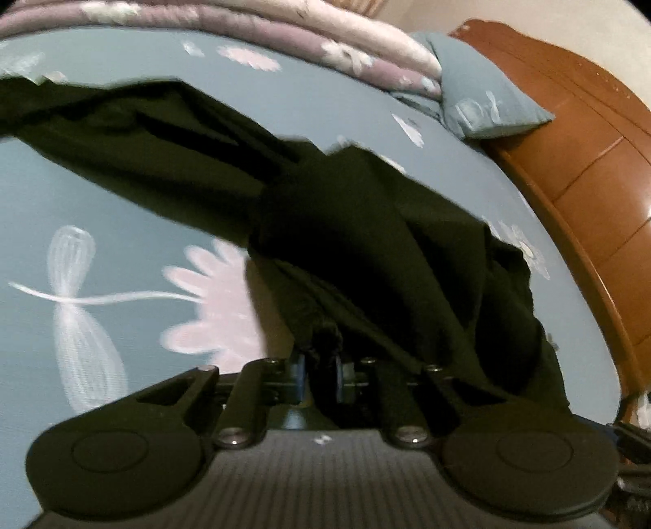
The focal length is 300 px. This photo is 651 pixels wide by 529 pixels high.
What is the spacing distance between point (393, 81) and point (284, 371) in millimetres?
983

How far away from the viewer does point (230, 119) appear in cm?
26.9

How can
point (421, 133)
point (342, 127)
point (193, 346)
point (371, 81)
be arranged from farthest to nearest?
1. point (371, 81)
2. point (421, 133)
3. point (342, 127)
4. point (193, 346)

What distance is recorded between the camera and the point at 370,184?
6.79 inches

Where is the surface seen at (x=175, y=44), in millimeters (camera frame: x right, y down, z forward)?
(-329, -510, 469)

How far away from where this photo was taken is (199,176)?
0.738ft

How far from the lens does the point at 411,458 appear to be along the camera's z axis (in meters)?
0.054

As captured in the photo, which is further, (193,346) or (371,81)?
(371,81)

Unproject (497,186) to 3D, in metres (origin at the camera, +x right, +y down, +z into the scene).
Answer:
(0.493, -0.248, 0.735)

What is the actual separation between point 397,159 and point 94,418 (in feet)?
1.696

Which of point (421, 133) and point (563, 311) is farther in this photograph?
point (421, 133)

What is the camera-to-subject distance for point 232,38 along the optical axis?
62.5 cm

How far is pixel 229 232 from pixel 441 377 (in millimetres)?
198

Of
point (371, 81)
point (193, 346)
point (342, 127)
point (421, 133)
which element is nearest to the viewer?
point (193, 346)

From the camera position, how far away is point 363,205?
16.7 centimetres

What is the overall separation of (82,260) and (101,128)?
0.163 metres

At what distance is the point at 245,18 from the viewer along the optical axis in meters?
0.587

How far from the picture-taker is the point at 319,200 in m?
0.173

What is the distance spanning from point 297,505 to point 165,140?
0.320 meters

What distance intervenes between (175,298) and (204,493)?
162mm

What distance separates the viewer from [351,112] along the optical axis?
54.0 centimetres

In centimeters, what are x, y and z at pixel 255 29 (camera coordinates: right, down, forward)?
(-18.5, -66.6, 61.3)

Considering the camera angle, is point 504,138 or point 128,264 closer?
point 128,264
